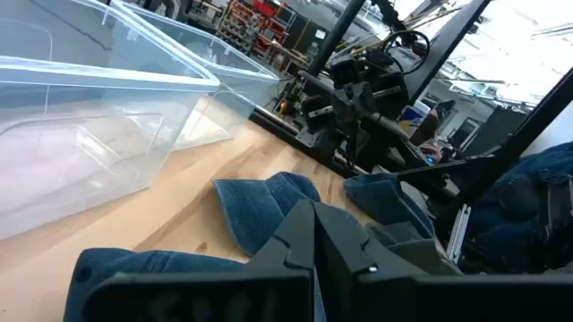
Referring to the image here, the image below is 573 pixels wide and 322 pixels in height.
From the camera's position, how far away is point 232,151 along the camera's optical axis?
0.414 metres

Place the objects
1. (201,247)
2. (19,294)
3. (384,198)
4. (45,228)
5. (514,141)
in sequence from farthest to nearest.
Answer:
(514,141) → (384,198) → (201,247) → (45,228) → (19,294)

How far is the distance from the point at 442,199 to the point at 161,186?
0.684 metres

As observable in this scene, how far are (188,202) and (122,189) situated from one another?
0.062 meters

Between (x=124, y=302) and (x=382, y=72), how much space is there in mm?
520

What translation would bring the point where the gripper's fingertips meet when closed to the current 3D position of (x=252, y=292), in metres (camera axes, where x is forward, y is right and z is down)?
(-0.074, -0.015, -0.003)

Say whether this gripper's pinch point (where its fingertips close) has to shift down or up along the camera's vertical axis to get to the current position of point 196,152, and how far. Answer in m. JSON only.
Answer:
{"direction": "up", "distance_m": 0.033}

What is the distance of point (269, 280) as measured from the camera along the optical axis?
3.6 centimetres

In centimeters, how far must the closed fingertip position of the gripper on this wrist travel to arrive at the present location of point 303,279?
7.2

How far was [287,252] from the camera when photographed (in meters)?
0.067

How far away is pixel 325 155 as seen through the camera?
0.549 metres

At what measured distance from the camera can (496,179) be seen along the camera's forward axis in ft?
2.202

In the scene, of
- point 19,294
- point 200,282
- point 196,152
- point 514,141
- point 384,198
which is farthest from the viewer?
point 514,141

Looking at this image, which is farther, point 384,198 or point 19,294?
point 384,198

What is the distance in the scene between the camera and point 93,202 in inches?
9.25

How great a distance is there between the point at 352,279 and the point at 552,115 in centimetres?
75.6

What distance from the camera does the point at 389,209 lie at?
0.494 m

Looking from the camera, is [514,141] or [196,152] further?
[514,141]

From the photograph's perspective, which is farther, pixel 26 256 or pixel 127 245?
pixel 127 245

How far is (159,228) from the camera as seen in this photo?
0.832ft

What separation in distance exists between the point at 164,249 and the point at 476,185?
71.4 cm

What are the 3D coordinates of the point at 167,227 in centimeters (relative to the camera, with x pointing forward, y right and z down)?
(25.9, -10.9, 5.7)

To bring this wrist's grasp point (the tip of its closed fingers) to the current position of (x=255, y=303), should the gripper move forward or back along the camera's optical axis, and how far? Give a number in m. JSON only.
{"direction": "back", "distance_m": 0.073}

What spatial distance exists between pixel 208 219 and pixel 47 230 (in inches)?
4.95

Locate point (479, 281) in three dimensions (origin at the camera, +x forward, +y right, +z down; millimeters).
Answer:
(37, 24, 15)

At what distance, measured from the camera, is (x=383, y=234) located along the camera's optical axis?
0.423 m

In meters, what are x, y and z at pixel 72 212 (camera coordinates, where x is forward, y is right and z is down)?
(0.222, -0.168, 0.038)
